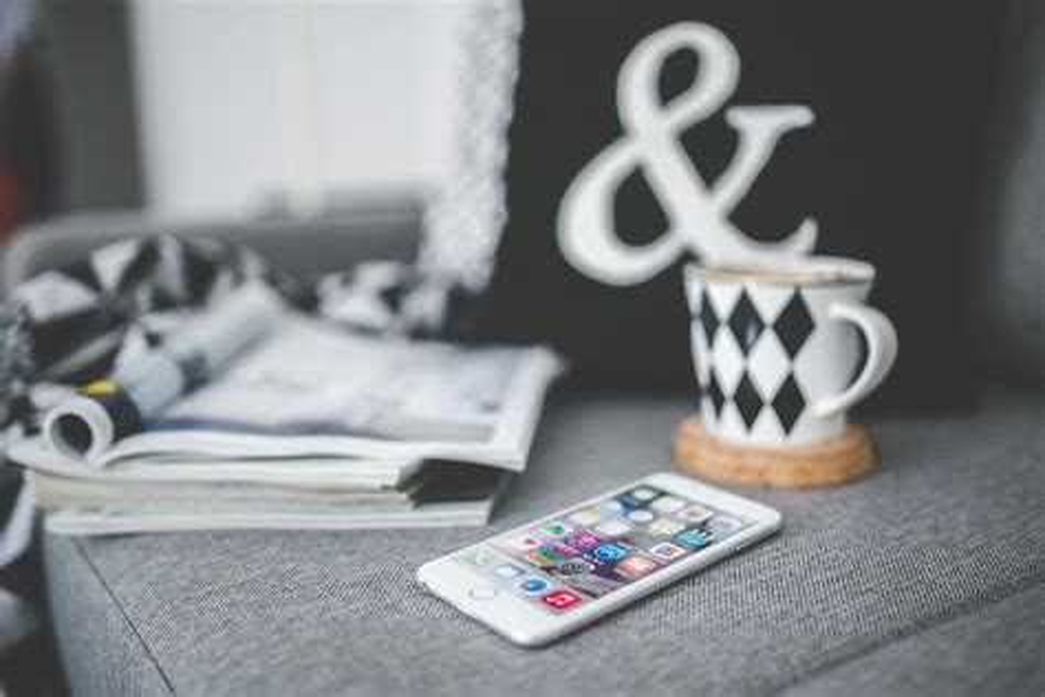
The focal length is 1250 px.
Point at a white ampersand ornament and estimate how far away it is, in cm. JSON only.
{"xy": [675, 166], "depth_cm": 70.2}
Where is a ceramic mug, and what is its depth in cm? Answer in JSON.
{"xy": [785, 347], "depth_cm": 59.3}
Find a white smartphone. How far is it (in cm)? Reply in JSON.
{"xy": [598, 556], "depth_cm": 51.9}
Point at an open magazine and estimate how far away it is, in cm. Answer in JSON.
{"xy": [314, 440], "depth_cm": 57.7}
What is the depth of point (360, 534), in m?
0.563
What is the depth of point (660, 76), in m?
0.706
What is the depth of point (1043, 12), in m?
0.696
